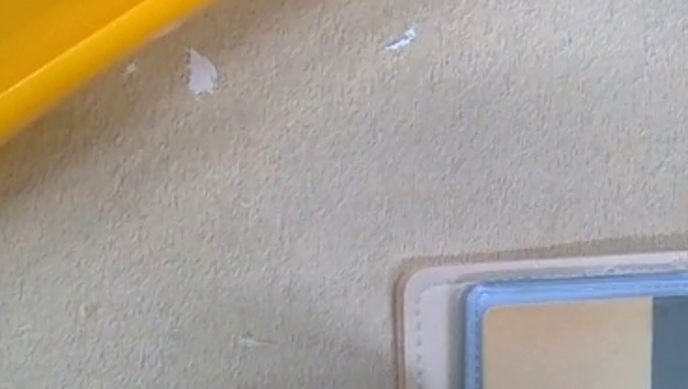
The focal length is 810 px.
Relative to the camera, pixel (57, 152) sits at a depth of 13.6 centimeters.
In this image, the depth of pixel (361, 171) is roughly 14.9 centimeters.
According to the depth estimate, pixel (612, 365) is 15.8 centimeters from the camera.
